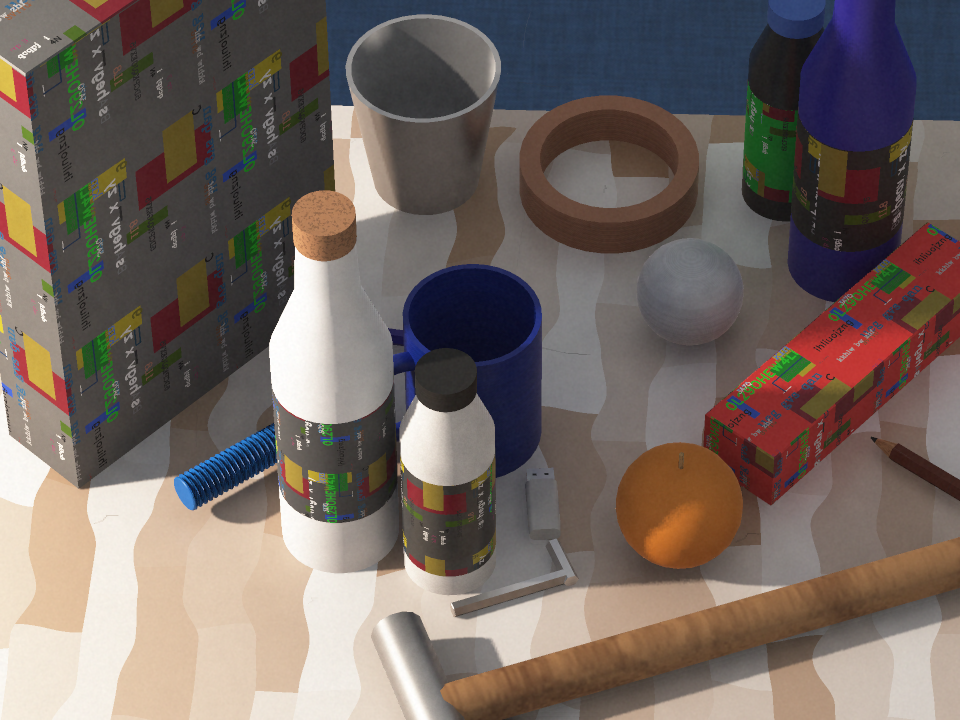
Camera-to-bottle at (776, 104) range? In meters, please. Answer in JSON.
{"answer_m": 2.13}
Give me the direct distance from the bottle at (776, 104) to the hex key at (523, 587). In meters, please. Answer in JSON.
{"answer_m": 0.31}
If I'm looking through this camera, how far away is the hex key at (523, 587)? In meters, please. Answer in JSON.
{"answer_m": 2.01}
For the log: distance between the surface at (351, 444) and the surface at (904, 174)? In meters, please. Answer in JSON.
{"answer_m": 0.35}
